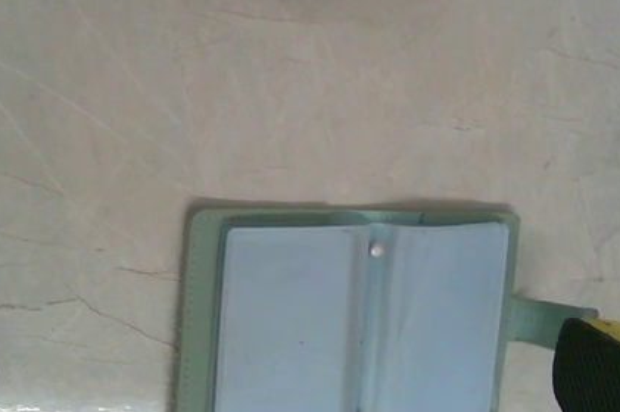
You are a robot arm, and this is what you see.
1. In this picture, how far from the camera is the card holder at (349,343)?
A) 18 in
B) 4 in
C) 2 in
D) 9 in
D
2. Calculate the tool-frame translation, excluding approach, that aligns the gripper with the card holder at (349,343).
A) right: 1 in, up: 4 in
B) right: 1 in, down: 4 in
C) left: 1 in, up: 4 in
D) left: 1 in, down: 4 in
B
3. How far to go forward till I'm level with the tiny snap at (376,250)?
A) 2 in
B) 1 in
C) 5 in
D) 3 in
C
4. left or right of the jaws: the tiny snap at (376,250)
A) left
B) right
B
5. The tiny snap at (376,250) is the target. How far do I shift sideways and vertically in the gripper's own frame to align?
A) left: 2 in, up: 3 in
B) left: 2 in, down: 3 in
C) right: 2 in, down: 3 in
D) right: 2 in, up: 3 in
C
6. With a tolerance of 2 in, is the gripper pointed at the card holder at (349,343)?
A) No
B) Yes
A
